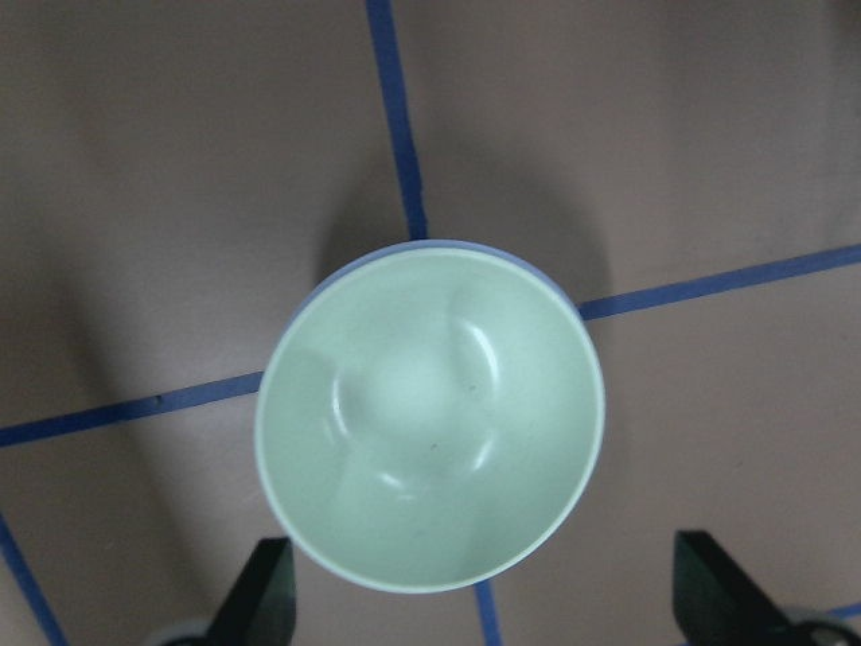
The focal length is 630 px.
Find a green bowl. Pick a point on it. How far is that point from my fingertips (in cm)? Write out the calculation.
Where the fingertips would meet: at (479, 548), depth ≈ 16.0 cm
Green bowl: at (428, 427), depth ≈ 30.7 cm
Ahead = object depth - fingertip depth = 30.7 - 16.0 = 14.7 cm
Right of the fingertips ≈ -1.4 cm
Down from the fingertips ≈ -0.7 cm
Straight-line distance = √(ahead² + right² + down²) = √(14.7² + (-1.4)² + (-0.7)²) = 14.8 cm
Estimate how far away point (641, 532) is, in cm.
35.8
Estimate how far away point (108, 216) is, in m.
0.27
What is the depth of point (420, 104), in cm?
26.9
